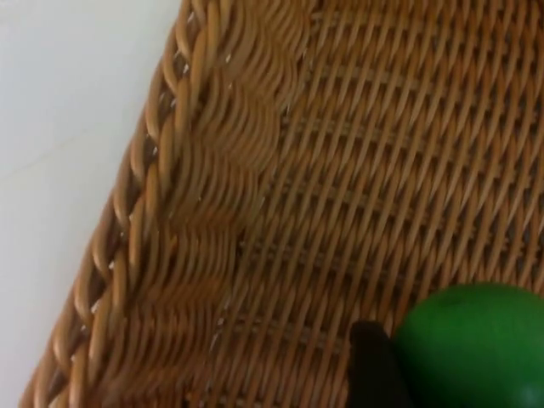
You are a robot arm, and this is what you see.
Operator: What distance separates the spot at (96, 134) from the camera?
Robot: 0.207 meters
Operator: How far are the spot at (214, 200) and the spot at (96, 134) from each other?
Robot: 0.073 meters
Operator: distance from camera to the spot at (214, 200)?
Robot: 0.162 meters
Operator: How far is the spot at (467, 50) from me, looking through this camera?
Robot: 0.204 meters
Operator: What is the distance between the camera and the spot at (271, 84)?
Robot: 0.182 meters
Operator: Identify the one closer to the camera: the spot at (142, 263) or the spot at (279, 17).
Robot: the spot at (142, 263)
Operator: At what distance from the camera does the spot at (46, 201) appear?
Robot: 0.199 meters
